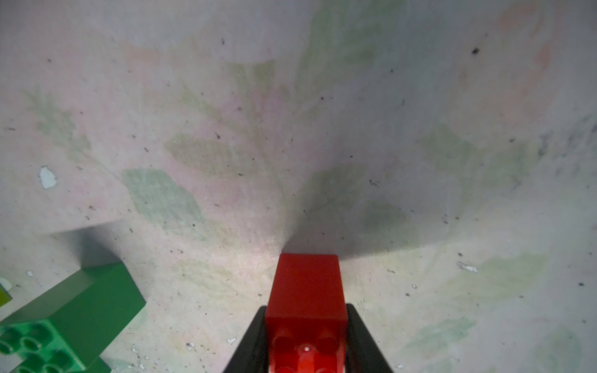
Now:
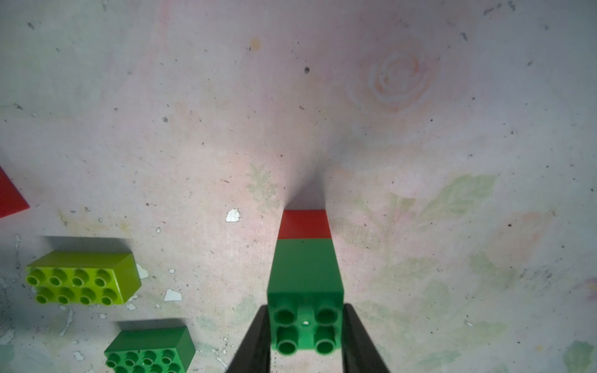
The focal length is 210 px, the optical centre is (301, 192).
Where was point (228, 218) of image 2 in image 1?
[44, 184]
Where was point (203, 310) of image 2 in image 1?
hidden
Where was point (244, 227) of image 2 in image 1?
[69, 190]
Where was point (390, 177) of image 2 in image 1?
[215, 34]
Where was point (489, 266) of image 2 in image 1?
[465, 150]
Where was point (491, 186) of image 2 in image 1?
out of view
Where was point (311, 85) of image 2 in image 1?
out of view
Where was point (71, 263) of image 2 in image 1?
out of view
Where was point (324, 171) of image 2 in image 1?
[117, 64]
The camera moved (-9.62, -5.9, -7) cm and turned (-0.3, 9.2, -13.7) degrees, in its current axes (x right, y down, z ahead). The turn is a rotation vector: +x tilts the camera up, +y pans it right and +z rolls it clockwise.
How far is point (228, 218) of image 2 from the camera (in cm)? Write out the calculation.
Match in image 1: (44, 184)
Lens distortion: small
Corrected for the turn = (44, 184) rotated by (0.3, -9.2, 13.7) degrees = (-49, 100)
Parallax in x = -49 - 228 = -277 px
Pixels from centre = -49 - 301 = -350 px
Depth = (focal length * move right - pixels from centre * move ahead) / parallax = (210 * (-9.62) - (-350) * (-7)) / (-277) = (-2020.2 - 2450) / (-277) = -4470.2 / (-277) = 16.1 cm
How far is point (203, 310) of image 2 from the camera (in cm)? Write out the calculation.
Match in image 1: hidden, so can't triangulate
Estimated depth ≈ 19.1 cm
